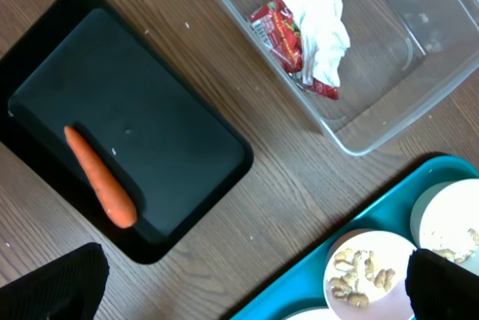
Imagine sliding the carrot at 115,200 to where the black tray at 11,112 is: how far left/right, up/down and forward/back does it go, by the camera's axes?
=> left 12.9 cm / up 10.2 cm / forward 0.8 cm
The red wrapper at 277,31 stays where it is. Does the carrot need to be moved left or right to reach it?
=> right
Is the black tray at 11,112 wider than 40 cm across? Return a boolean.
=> false
